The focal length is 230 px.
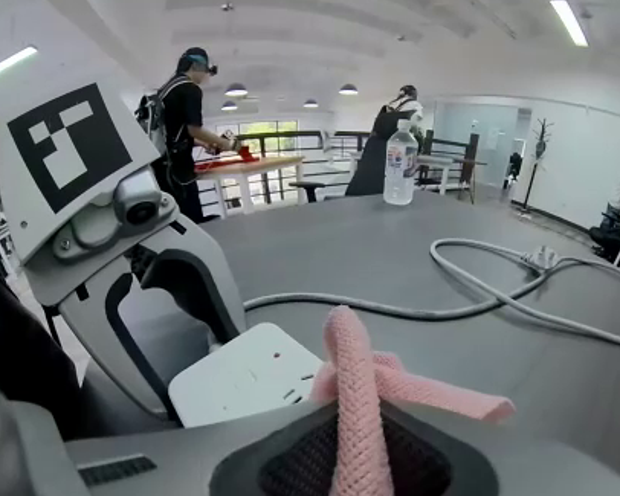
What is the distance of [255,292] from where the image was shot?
0.850 ft

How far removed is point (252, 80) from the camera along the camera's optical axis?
4983 millimetres

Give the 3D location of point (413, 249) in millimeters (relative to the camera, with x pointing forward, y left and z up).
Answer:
(323, -155, 0)

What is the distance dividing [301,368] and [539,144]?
564.8 centimetres

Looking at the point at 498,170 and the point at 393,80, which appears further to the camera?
the point at 393,80

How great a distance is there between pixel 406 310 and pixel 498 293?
112mm

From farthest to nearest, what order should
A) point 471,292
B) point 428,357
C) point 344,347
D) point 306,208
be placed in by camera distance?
point 306,208 → point 471,292 → point 428,357 → point 344,347

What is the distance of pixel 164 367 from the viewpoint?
0.558 feet

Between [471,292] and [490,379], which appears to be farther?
[471,292]

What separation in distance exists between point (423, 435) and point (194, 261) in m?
0.172

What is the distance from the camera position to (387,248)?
332 mm

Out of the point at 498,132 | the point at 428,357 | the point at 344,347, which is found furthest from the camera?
the point at 498,132

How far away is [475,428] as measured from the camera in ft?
0.161

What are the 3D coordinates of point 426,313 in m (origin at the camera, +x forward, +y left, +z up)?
(0.188, -0.108, -0.060)

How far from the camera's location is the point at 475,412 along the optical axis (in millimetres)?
75

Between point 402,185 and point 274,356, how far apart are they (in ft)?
1.705

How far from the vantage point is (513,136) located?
3470 millimetres

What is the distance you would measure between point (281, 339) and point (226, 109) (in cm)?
660.6

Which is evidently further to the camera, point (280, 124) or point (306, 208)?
point (280, 124)

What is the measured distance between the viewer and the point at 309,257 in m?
0.325

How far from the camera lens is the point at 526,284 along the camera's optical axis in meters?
0.212

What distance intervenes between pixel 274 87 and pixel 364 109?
218.0 cm

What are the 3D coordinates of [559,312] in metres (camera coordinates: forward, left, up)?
(0.159, -0.283, -0.066)
